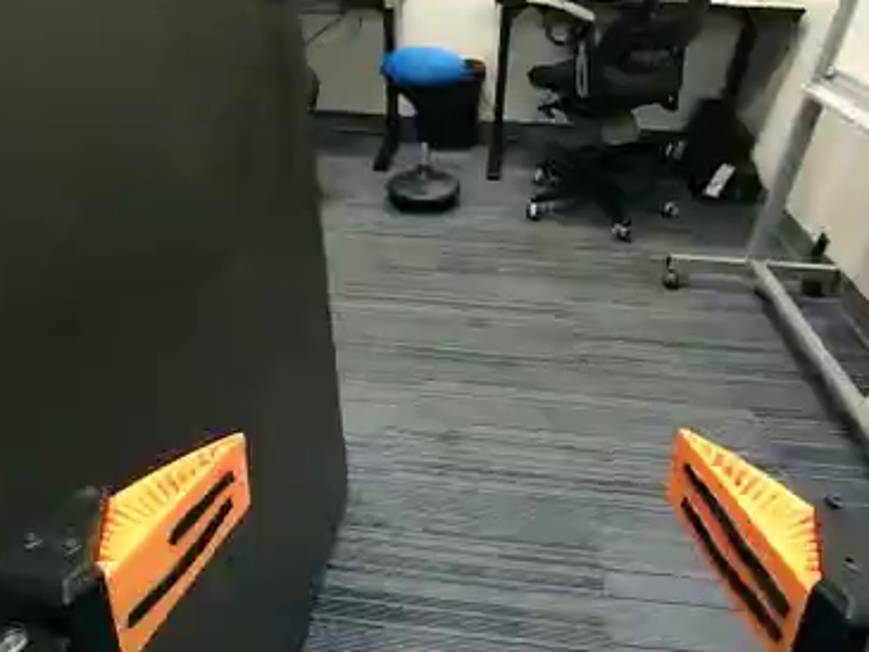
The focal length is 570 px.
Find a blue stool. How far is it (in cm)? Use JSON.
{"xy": [436, 79], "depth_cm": 204.7}
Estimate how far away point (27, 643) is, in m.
0.104
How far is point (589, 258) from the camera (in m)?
2.100
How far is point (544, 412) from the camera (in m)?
1.446
